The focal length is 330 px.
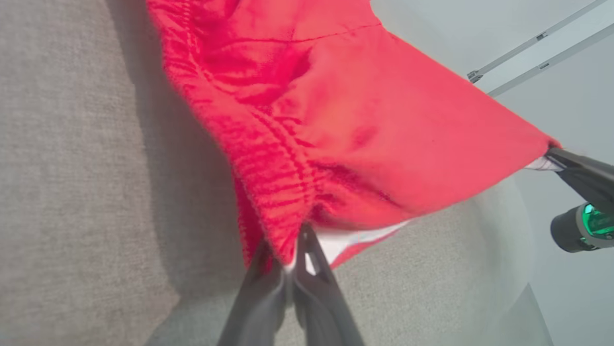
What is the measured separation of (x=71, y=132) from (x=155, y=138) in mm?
29

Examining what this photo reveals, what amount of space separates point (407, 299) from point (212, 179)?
16.3 cm

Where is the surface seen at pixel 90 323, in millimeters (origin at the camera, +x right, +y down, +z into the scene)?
(-67, 47, 95)

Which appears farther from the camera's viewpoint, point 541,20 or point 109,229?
point 541,20

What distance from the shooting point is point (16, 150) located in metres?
0.096

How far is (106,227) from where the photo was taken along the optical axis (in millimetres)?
107

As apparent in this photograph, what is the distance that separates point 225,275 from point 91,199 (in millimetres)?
58

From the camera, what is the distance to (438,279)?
0.862 feet

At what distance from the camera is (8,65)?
0.102 metres

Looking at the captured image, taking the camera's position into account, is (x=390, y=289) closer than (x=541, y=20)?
Yes

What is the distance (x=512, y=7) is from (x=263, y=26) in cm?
115.4

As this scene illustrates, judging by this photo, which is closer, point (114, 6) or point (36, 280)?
point (36, 280)

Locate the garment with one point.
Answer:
[294, 123]

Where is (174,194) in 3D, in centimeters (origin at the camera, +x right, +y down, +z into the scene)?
(-5.3, 0.9, 12.7)

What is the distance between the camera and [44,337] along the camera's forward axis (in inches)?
3.39

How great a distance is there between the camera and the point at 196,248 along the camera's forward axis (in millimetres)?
127

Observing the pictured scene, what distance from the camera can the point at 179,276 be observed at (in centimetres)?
11.9

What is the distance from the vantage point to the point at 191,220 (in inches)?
5.10
